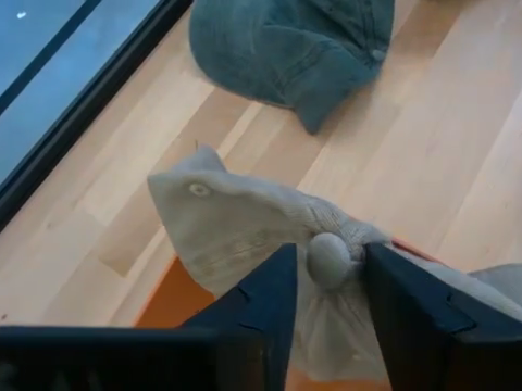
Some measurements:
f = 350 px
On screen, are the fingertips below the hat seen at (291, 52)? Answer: Yes.
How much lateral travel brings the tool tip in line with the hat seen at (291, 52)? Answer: Best guess: 8 mm to the left.
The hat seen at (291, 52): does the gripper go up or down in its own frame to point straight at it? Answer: You'd move up.
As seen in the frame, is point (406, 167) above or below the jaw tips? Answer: Point (406, 167) appears above the jaw tips in the frame.
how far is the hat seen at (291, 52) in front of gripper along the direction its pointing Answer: 261 mm along the approach axis.
